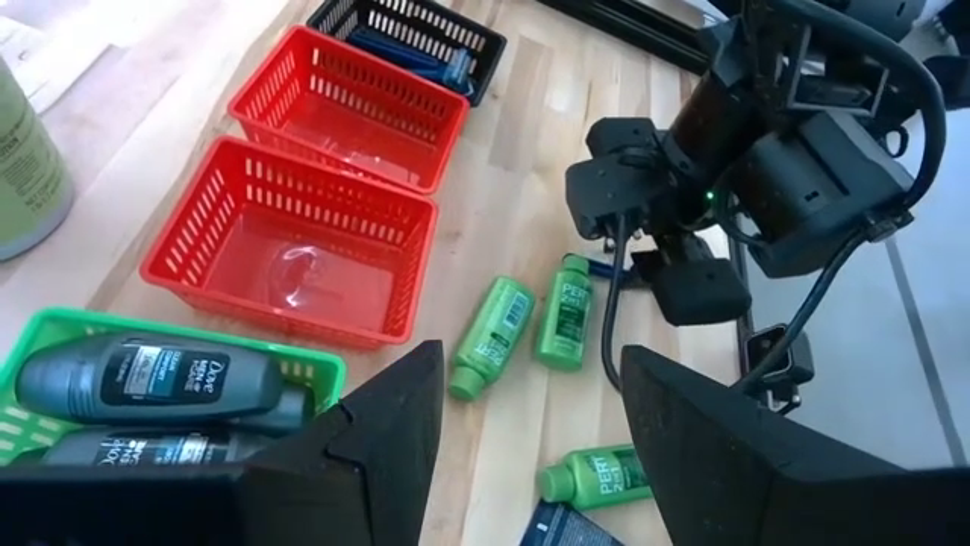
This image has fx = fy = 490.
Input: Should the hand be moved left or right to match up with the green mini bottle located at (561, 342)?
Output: right
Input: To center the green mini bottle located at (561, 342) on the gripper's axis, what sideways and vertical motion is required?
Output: 4.3 cm to the right, 11.6 cm down
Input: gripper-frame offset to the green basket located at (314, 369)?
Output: 10.9 cm to the left, 8.8 cm down, 14.5 cm forward
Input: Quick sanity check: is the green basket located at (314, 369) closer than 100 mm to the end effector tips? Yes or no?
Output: no
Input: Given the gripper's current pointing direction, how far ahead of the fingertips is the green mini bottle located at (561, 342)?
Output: 23.4 cm
